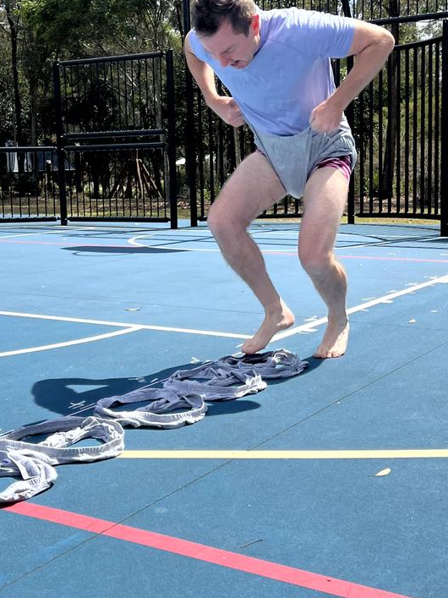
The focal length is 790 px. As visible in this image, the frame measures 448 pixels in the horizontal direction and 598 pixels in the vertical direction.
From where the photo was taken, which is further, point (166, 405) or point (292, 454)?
point (166, 405)

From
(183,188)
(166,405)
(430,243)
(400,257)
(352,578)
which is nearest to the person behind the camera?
(352,578)

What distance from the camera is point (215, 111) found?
4.00 m

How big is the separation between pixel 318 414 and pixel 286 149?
1279 millimetres

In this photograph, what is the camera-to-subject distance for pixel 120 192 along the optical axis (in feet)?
70.3

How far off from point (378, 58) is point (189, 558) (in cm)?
224

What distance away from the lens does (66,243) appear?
10137 mm

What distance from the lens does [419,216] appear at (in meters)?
10.8

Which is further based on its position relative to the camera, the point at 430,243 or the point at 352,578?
the point at 430,243

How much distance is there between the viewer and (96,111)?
12844mm

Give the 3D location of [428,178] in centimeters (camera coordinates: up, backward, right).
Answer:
(161, -1034, 273)

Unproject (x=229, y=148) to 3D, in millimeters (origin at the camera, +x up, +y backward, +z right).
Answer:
(2613, -13529, 95)

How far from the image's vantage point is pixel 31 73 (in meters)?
31.2

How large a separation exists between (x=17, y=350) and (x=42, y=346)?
0.47 ft

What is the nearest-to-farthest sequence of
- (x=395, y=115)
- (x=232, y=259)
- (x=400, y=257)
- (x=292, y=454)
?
(x=292, y=454) → (x=232, y=259) → (x=400, y=257) → (x=395, y=115)

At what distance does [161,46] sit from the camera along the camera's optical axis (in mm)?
24397

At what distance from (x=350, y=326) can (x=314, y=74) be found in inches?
65.6

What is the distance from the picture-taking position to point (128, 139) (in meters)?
18.2

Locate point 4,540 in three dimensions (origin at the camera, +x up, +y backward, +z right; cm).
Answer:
(-62, -207, -56)

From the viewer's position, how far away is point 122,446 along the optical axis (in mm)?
2711

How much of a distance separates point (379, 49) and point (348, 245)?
19.3 ft

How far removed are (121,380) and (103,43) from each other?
24.2m

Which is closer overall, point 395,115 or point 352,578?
point 352,578
